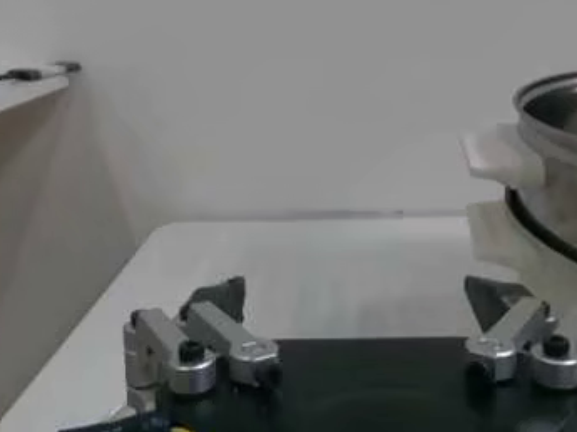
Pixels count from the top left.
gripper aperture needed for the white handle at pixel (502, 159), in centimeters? 4.0
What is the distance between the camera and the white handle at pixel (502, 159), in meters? 0.345
